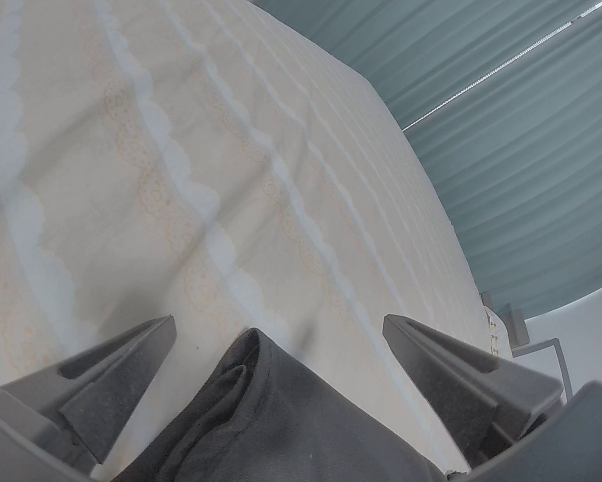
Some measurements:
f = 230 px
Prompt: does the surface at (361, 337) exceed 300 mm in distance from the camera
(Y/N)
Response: N

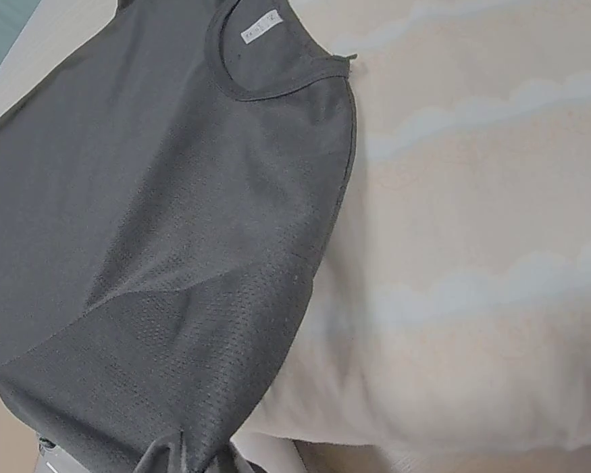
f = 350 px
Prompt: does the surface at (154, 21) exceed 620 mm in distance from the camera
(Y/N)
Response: N

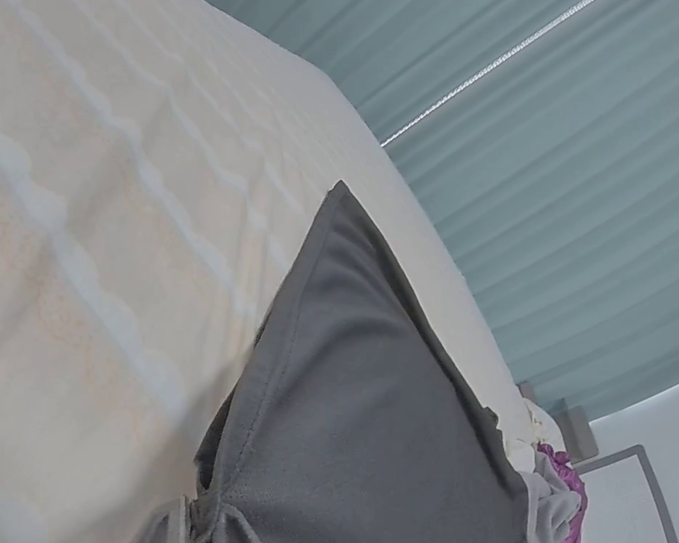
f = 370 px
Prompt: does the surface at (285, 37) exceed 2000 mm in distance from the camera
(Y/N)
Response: N

